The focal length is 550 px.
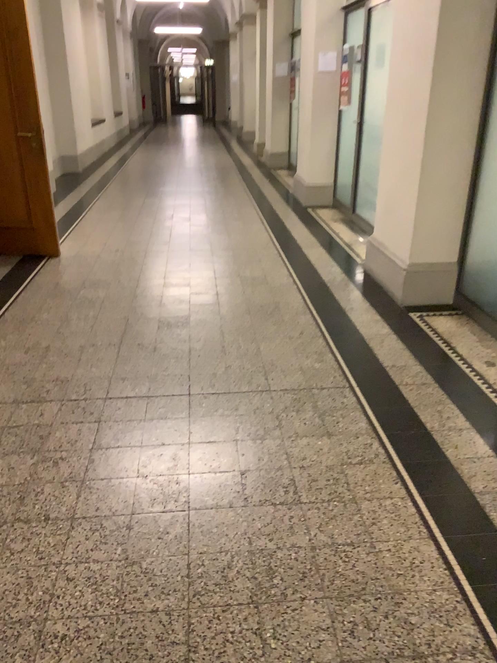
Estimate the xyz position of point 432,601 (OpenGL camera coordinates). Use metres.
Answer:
(0.54, -0.81, -1.61)

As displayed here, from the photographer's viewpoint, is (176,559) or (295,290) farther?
(295,290)

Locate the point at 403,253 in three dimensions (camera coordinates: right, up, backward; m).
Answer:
(1.06, 0.48, -3.72)

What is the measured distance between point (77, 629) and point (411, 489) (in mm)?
1225

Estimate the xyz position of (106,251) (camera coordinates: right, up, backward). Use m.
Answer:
(-1.23, 0.64, -4.80)

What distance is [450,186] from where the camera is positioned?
11.5 feet

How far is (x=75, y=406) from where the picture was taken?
8.50 feet

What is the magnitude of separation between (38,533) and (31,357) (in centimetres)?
142

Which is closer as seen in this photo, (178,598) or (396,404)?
(178,598)

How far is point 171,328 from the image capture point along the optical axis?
342 cm

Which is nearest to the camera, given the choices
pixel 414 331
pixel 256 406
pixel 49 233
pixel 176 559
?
pixel 176 559

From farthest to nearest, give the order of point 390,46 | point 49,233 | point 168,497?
1. point 49,233
2. point 390,46
3. point 168,497

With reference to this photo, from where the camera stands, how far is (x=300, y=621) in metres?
1.54

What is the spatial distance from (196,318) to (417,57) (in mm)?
2256

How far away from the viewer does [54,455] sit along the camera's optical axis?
7.35 ft

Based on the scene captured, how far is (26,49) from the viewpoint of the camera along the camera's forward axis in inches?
171

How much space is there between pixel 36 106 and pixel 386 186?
114 inches

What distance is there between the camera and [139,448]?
2.29m

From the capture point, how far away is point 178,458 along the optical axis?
7.30 feet

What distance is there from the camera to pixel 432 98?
10.8 ft

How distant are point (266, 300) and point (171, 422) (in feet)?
5.23

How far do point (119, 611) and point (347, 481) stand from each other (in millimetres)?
941

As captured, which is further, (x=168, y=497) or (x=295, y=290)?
(x=295, y=290)
